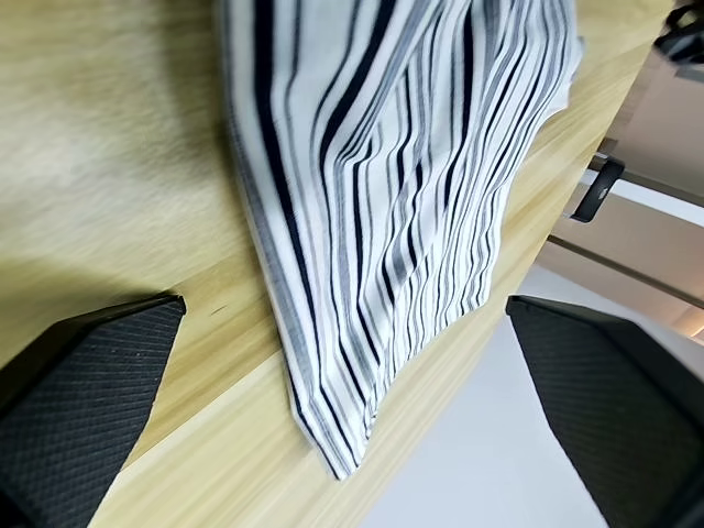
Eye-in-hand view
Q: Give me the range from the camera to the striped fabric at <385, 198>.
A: I'd say 0.137 metres.
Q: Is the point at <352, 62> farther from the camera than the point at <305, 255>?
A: no
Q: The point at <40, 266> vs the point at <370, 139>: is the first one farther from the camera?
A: no
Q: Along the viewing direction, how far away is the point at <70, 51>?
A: It's about 0.056 metres away.
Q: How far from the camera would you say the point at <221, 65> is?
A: The depth is 0.075 metres.
